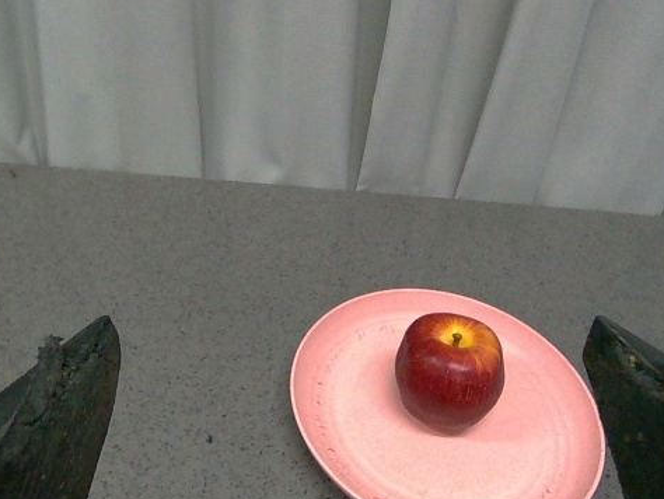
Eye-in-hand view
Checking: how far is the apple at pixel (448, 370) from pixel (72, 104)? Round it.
Approx. 56 cm.
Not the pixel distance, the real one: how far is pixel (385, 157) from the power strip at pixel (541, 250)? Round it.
Not in frame.
